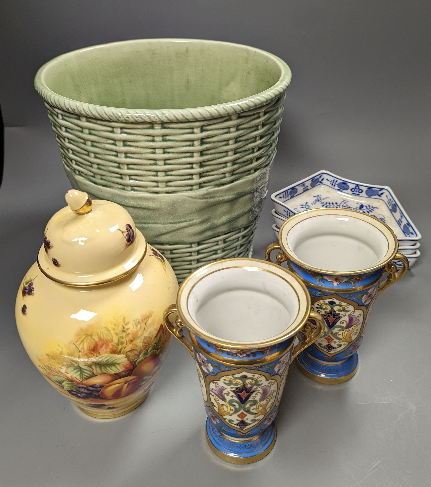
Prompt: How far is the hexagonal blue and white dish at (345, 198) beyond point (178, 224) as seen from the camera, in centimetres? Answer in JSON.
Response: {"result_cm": 26}

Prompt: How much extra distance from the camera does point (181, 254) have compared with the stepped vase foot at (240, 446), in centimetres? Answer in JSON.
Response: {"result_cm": 10}

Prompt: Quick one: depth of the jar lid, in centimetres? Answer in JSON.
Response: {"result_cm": 58}

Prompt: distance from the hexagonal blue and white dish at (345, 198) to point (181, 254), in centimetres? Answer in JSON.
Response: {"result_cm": 31}

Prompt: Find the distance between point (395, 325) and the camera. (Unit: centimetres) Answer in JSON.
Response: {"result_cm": 80}

